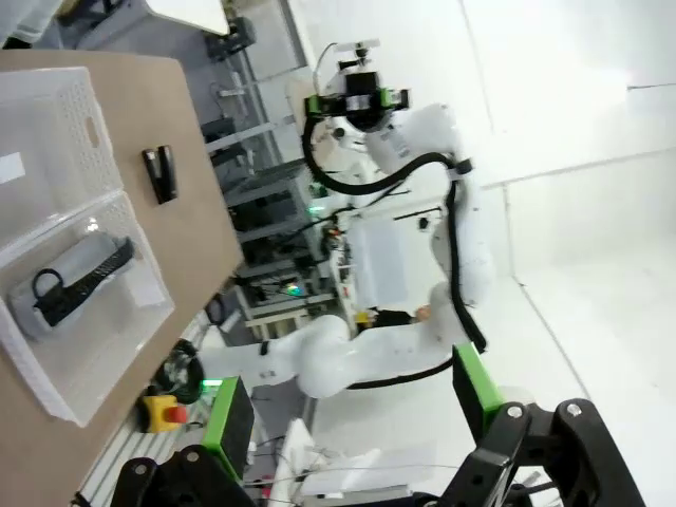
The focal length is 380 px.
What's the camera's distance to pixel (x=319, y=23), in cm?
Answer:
298
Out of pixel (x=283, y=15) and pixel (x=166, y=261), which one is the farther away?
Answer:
pixel (x=283, y=15)
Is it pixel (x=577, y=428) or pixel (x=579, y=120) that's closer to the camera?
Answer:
pixel (x=577, y=428)
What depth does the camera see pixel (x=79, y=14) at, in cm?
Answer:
122
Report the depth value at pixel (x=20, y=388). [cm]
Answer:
35
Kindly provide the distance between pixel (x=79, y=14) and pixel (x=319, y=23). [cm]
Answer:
228
